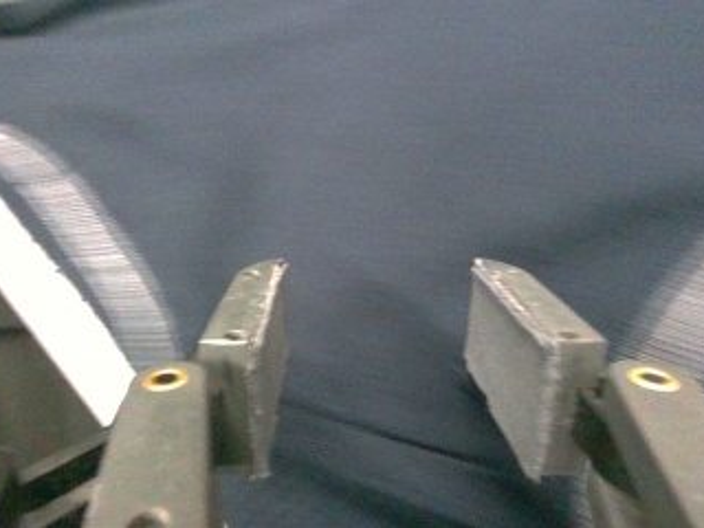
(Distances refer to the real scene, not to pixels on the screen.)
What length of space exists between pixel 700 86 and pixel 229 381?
0.622 ft

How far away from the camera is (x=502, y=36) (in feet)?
0.654

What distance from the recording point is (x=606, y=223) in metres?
0.137

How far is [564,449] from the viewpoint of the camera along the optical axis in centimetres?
7.4

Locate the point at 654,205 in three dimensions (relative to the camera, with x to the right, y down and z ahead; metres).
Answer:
(0.085, -0.016, 0.136)

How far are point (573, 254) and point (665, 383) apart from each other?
2.89 inches

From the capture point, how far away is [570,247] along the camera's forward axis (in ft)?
0.444

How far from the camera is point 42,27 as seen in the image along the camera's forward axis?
0.264 metres

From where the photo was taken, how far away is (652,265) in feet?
0.419

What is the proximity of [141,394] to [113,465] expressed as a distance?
12 mm

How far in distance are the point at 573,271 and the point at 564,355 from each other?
0.070 meters

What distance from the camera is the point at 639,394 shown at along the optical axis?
0.063 m

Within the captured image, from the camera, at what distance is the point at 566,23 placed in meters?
0.197

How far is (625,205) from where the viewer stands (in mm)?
138

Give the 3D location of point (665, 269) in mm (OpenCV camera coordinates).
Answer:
(81, 1, 126)

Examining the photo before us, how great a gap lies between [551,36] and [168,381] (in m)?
0.198

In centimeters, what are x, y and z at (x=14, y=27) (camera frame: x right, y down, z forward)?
(-19.5, -13.7, 26.7)
